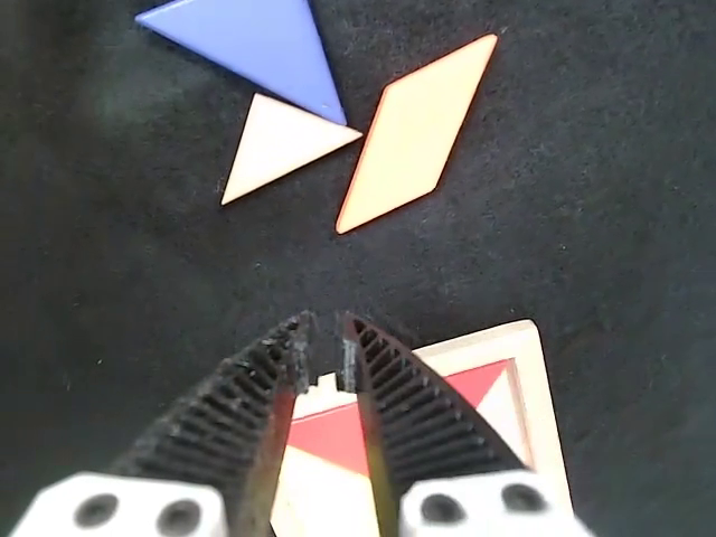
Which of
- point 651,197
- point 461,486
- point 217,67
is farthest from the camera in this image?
point 651,197

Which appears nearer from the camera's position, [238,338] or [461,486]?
[461,486]

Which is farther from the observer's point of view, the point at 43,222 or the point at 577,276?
the point at 577,276

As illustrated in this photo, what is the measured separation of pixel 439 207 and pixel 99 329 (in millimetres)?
130

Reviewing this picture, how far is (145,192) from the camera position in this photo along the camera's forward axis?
16.9 centimetres

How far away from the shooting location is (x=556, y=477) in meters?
0.216

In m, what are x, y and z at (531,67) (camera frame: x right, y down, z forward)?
(0.059, -0.063, 0.167)

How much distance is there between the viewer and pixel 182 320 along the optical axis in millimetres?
186

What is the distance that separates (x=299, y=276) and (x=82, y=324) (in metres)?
0.080

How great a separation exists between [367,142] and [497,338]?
90 millimetres

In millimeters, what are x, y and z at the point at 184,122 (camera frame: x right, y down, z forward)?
(-53, -44, 162)

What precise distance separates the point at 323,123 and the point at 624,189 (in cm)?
11.1

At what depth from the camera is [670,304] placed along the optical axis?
7.93 inches

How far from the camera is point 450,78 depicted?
0.537 ft

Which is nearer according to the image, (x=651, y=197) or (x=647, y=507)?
(x=651, y=197)

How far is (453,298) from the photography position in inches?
7.54

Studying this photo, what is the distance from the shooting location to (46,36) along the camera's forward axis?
15.1cm

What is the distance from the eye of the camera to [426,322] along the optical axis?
7.62 inches

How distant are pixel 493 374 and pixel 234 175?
0.123 meters

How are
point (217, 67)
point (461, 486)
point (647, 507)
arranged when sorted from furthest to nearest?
point (647, 507)
point (217, 67)
point (461, 486)

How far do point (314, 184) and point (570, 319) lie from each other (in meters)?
0.112

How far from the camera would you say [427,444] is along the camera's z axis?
9.0 cm

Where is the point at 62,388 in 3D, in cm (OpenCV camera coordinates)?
(-10.9, 4.8, 19.2)
